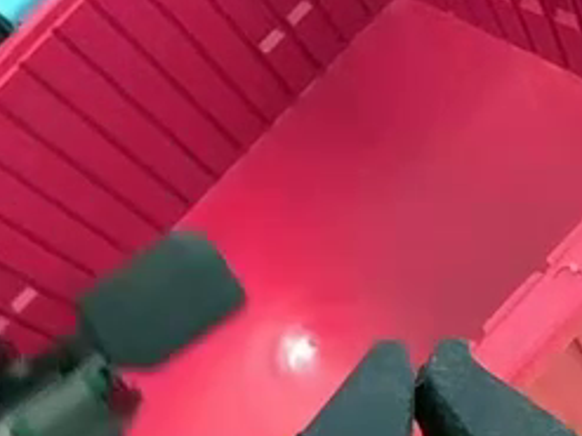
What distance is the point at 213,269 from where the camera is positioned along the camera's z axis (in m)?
0.208

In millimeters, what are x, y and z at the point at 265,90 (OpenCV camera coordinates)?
(-17, -87, 534)

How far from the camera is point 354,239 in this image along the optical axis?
1.525 feet

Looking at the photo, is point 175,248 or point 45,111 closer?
point 175,248

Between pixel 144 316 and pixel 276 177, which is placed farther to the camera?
pixel 276 177

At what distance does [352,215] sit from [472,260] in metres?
0.090

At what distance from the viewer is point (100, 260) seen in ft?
1.682

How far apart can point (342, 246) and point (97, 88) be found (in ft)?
0.565

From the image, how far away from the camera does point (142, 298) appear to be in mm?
205

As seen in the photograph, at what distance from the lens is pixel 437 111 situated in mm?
476

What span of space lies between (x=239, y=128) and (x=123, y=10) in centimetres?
11.8

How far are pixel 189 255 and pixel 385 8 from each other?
38.3 cm

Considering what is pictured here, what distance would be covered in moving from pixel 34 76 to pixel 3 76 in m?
0.016

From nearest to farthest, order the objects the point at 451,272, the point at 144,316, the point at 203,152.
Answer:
the point at 144,316 → the point at 451,272 → the point at 203,152

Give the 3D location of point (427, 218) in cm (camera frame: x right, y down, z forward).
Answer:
(8.0, 0.0, 44.3)

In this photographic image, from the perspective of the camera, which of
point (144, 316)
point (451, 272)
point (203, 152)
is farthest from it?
point (203, 152)

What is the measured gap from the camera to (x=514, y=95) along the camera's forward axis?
44.9 cm

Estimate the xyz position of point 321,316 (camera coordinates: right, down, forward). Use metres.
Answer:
(0.019, 0.058, 0.451)

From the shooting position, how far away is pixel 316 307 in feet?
1.497

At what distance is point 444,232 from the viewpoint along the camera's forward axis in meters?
0.432

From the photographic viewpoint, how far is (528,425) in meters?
0.075

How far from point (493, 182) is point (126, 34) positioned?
229mm
